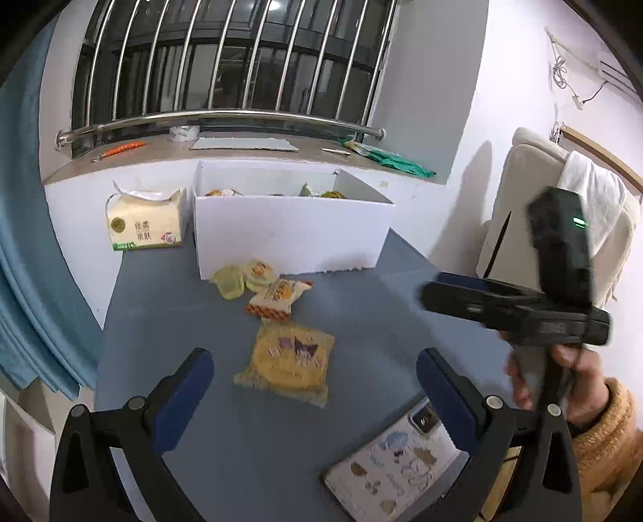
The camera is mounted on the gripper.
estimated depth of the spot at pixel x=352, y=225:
341 mm
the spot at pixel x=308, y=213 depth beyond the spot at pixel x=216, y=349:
70 mm
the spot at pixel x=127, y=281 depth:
274 mm
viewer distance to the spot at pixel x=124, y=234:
304 mm
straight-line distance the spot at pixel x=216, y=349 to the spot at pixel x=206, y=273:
116 mm
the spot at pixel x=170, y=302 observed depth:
267 mm
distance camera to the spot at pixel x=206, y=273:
307 mm
